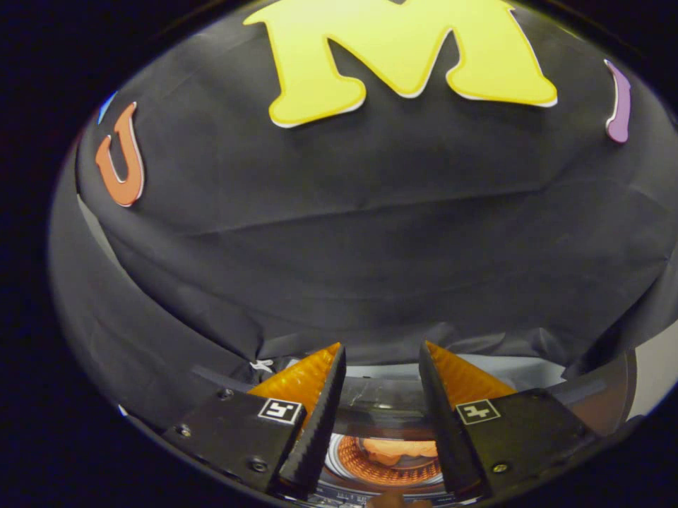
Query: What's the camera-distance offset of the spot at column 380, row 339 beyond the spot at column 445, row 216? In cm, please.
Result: 55.8 centimetres
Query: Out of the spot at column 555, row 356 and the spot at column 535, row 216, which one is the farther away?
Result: the spot at column 555, row 356
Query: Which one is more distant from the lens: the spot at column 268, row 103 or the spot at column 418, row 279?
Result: the spot at column 418, row 279
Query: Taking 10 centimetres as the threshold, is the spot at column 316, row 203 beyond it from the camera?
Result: yep
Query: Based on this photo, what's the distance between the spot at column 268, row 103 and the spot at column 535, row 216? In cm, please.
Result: 49.6 centimetres
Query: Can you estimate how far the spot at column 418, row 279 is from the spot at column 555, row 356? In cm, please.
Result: 95.2 centimetres
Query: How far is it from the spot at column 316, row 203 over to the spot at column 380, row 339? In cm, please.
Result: 77.1 centimetres
